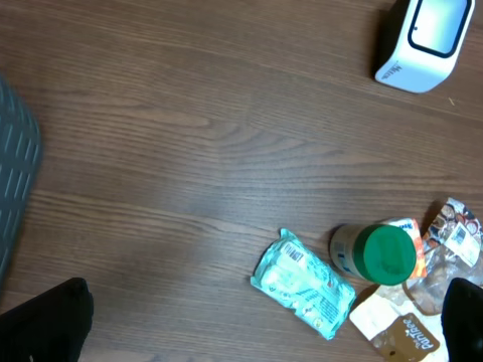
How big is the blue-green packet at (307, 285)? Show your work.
Physical size ≈ 12.2 cm
Edge pixels: (264, 253), (347, 314)
Size in pixels = sqrt((347 - 264)^2 + (314 - 253)^2) = 103 px
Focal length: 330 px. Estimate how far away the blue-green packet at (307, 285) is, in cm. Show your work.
Depth = focal length * physical size / size in pixels = 330 * 12.2 / 103 = 39.1 cm
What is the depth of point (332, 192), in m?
0.439
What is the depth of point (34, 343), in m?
0.071
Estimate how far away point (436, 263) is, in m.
0.430
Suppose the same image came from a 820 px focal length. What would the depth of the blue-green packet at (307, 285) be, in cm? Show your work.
Depth = focal length * physical size / size in pixels = 820 * 12.2 / 103 = 97.1 cm
